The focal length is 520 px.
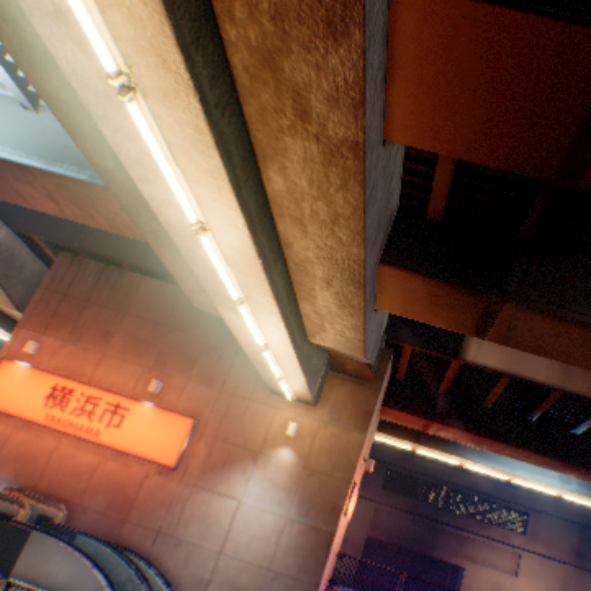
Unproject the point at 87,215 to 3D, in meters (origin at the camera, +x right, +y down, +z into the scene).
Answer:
(-4.60, -1.74, 13.07)

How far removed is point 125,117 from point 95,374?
44.5 feet

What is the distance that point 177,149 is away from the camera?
625cm

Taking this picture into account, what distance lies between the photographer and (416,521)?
3715cm

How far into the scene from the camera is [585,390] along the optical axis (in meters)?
15.7

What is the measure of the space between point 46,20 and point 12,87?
7.63 meters

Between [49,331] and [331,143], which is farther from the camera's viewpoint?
[49,331]

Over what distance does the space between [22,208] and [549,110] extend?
66.3ft

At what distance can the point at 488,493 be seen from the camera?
121ft

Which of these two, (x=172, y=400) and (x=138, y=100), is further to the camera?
(x=172, y=400)

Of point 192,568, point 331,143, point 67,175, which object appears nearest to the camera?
point 331,143

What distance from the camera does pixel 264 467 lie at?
52.4 feet

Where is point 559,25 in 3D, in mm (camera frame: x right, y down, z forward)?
(2417, -2446, 4681)

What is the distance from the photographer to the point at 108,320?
18837 millimetres

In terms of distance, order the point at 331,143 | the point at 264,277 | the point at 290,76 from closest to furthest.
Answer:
the point at 290,76, the point at 331,143, the point at 264,277

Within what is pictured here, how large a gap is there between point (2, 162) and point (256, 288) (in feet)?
21.6

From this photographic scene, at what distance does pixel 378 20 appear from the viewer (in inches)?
196

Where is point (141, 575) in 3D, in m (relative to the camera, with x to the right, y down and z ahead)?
(-3.66, 6.87, 12.94)

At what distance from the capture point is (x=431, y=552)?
35837 millimetres

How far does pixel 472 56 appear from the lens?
5338 mm

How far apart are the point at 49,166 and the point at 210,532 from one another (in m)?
10.5

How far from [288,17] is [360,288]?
5.02 meters
